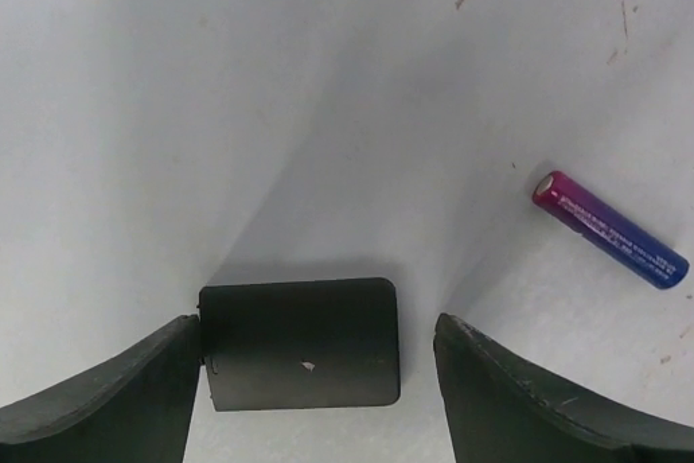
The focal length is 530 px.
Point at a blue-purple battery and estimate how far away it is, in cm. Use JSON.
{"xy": [558, 194], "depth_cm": 13.2}
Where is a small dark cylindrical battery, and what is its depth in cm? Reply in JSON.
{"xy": [312, 345], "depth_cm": 14.8}
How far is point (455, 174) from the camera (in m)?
0.141
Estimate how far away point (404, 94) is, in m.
0.137
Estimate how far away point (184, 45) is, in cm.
13.8
